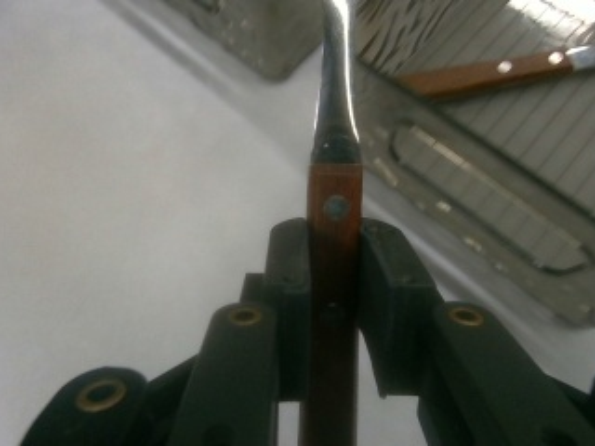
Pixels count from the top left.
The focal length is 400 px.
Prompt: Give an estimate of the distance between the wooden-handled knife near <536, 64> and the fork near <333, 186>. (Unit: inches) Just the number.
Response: 7.3

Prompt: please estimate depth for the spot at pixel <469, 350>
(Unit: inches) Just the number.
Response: 2.4

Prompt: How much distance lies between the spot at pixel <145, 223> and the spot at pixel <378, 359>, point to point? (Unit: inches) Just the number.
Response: 6.5

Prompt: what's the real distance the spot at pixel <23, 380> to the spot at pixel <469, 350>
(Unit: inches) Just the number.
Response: 8.3

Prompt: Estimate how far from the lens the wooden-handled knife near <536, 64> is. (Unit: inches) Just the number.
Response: 8.2

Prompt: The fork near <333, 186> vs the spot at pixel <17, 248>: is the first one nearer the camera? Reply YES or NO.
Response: YES

